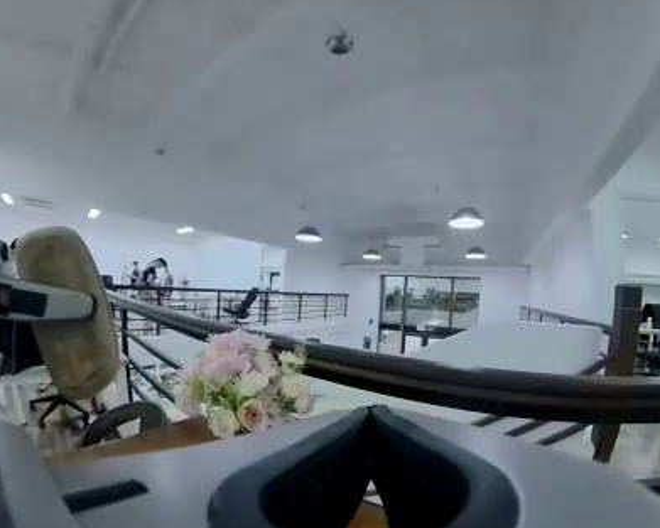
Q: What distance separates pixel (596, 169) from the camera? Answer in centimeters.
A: Depth: 122.8 cm.
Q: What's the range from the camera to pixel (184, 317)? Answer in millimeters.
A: Roughly 955 mm.
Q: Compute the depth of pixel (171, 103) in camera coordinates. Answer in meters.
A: It's about 3.007 m away.
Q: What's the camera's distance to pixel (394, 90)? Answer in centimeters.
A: Somewhere near 264.2 cm.
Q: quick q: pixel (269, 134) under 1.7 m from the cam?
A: No
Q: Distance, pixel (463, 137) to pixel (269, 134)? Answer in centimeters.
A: Around 286.4 cm.
